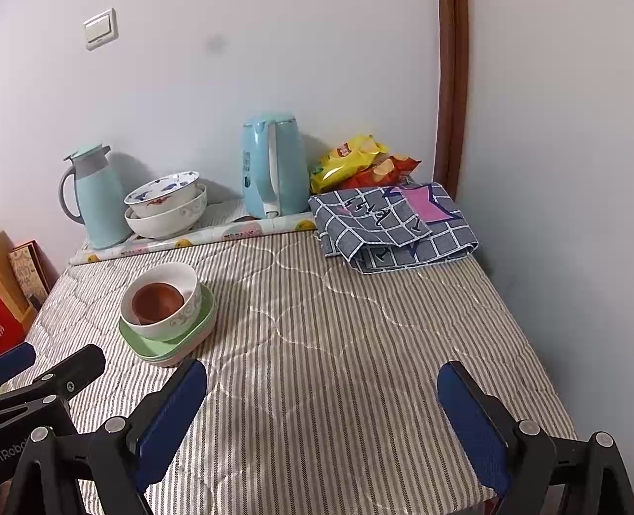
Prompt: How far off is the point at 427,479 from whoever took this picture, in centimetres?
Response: Roughly 23 centimetres from the viewpoint.

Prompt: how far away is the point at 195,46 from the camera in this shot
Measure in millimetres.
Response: 509 millimetres.

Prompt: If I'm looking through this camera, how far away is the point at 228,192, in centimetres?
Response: I'd estimate 72 centimetres.

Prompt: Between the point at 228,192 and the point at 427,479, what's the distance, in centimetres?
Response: Just about 71 centimetres.

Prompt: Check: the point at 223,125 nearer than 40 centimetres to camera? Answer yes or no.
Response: no

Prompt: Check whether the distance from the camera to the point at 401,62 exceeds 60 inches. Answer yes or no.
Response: no

